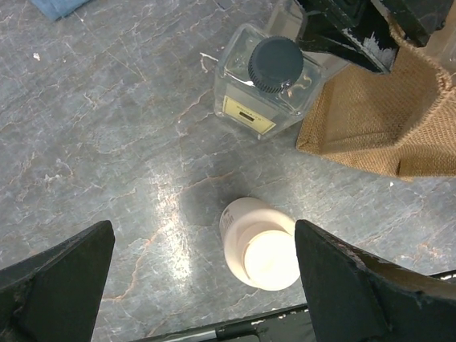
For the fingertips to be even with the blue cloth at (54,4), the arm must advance 0.309 metres.
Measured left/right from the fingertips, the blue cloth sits 0.171 metres to the left.
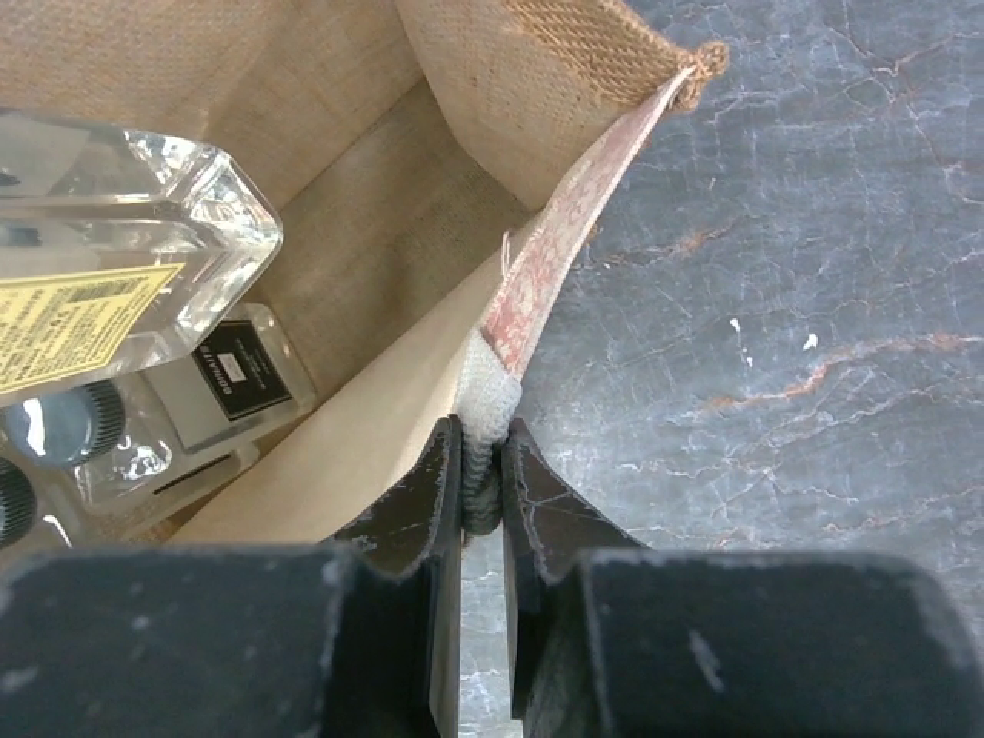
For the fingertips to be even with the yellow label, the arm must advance 0.025 metres.
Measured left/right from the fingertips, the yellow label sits 0.108 metres to the left.
